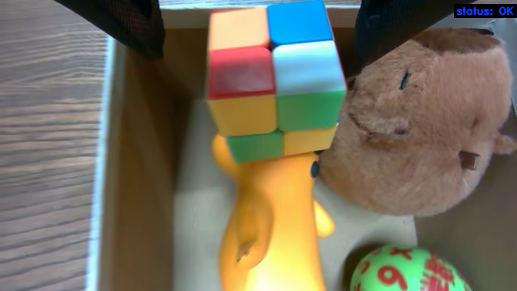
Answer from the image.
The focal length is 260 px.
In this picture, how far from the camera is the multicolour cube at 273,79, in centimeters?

That's 9.1 centimeters.

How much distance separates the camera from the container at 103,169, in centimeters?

Somewhere near 9.9 centimeters.

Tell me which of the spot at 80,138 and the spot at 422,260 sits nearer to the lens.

I'd say the spot at 422,260.

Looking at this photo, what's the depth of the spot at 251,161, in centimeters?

Somewhere near 14.0 centimeters.

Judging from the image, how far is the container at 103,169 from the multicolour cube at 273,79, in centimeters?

Looks like 7.1 centimeters.

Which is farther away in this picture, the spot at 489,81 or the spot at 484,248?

The spot at 484,248.

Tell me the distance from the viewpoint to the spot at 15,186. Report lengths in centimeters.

Close to 19.1 centimeters.

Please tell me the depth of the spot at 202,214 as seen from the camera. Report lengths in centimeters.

It's roughly 19.4 centimeters from the lens.

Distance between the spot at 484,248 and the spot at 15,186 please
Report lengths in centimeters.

It's about 30.6 centimeters.

